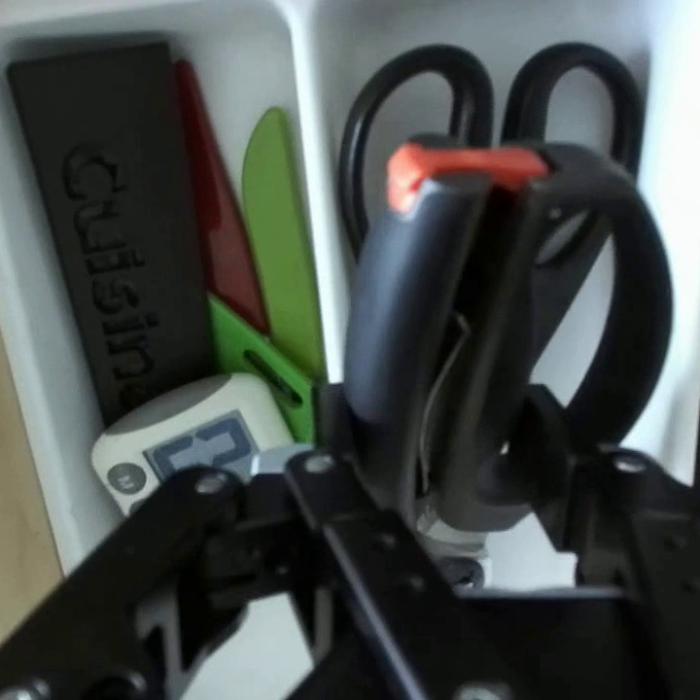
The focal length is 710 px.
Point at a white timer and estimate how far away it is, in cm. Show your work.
Position in the image: (206, 424)
Edge pixels: (100, 478), (277, 407)
Size in the image = √((277 − 100)² + (478 − 407)²) = 191 px
Real size ≈ 6.2 cm
Distance = focal length × real size / size in the image = 710 × 6.2 / 191 = 23.0 cm
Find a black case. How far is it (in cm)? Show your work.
Position in the image: (93, 98)
Edge pixels: (86, 52), (167, 390)
Size in the image = √((167 − 86)² + (390 − 52)²) = 348 px
Real size ≈ 10.5 cm
Distance = focal length × real size / size in the image = 710 × 10.5 / 348 = 21.4 cm
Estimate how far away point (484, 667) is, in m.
0.072
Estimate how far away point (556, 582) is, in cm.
25.3
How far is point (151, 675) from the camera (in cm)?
8.3
